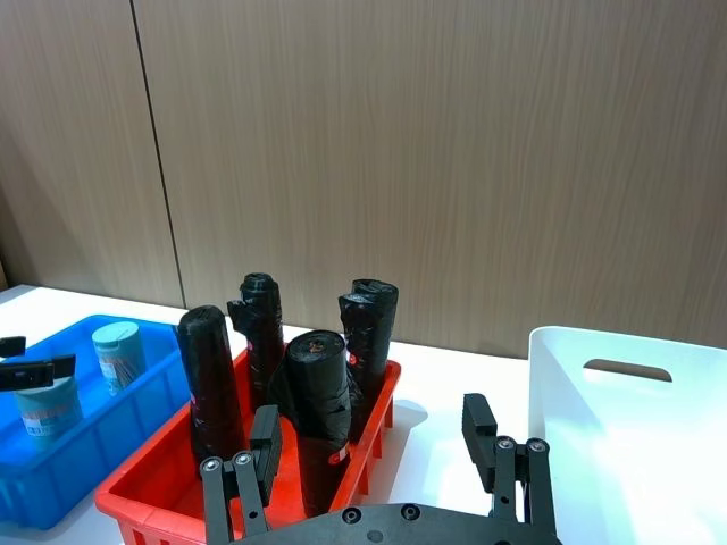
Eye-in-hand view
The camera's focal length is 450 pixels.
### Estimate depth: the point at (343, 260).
0.639 meters

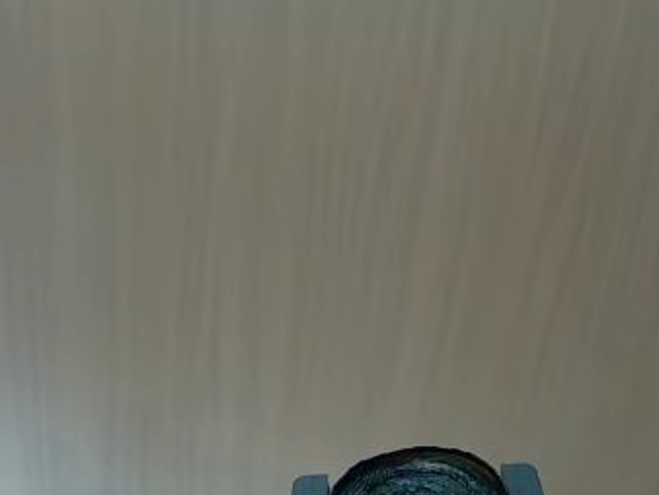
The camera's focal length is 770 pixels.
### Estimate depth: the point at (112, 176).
0.441 meters

